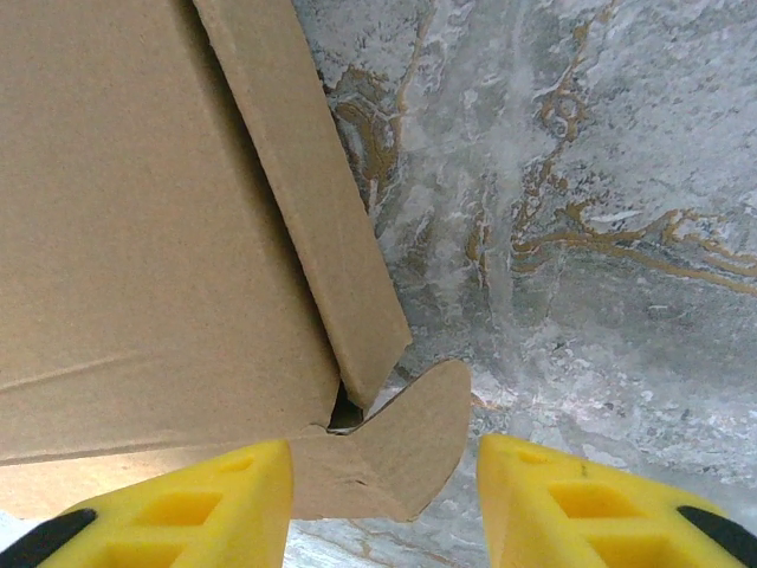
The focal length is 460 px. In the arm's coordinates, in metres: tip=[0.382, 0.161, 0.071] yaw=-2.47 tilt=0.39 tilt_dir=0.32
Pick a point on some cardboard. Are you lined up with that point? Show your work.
Cardboard: pixel (282, 312)
Spot straight below the gripper: (441, 359)
Offset right in the picture: about -0.031 m
Offset up in the picture: about 0.022 m
Picture right, in the arm's axes = (cos(yaw), sin(yaw)) = (cos(-2.47), sin(-2.47)) = (-0.783, -0.622)
Picture up, in the arm's axes = (-sin(yaw), cos(yaw)) = (0.622, -0.783)
Move = offset right * picture right + offset up * picture up = -0.031 * (-0.783, -0.622) + 0.022 * (0.622, -0.783) = (0.038, 0.002) m
Target = tip + move = (0.382, 0.161) + (0.038, 0.002) = (0.420, 0.163) m
Length of the move = sqrt(0.038^2 + 0.002^2) = 0.038 m
Lined up (within 0.02 m)? 0.038 >= 0.02, so no
